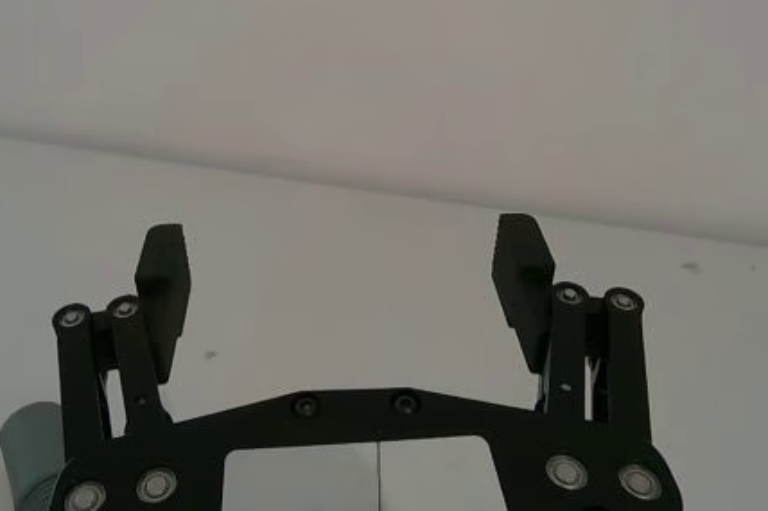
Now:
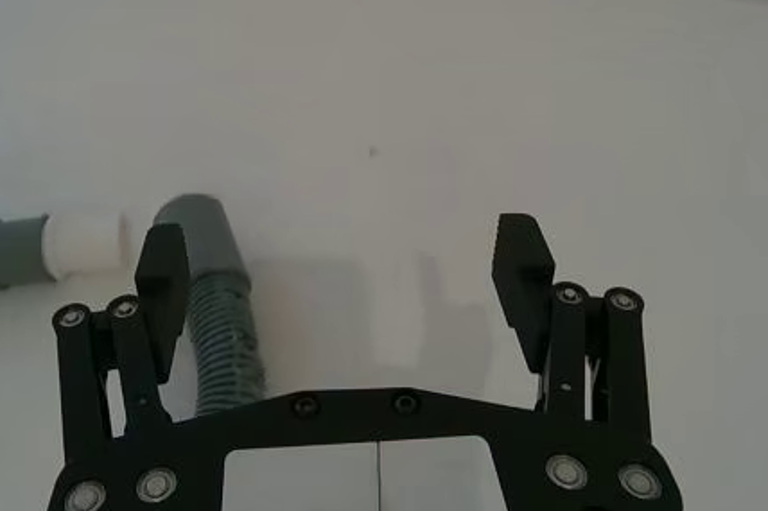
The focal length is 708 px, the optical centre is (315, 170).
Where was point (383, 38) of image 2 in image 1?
[229, 246]
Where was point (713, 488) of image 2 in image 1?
out of view
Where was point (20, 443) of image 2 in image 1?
out of view
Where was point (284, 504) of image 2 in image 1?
on the gripper
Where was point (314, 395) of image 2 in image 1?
on the gripper
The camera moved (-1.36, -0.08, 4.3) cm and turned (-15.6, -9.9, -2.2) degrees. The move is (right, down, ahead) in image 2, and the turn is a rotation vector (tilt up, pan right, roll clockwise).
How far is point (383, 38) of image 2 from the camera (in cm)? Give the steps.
In image 1: (229, 246)
Lens distortion: small
Without the rotation = (229, 246) rotated by (15.6, 9.9, 2.2) degrees = (353, 51)
Parallax in x = 353 - 383 = -30 px
Pixels from centre = 353 - 315 = 38 px
Depth = (focal length * move right - pixels from centre * move ahead) / parallax = (708 * (-1.36) - 38 * 4.3) / (-30) = (-962.88 - 163.4) / (-30) = -1126.28 / (-30) = 37.5 cm
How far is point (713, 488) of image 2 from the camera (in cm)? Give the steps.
In image 1: out of view, so can't triangulate
Depth: about 21.5 cm
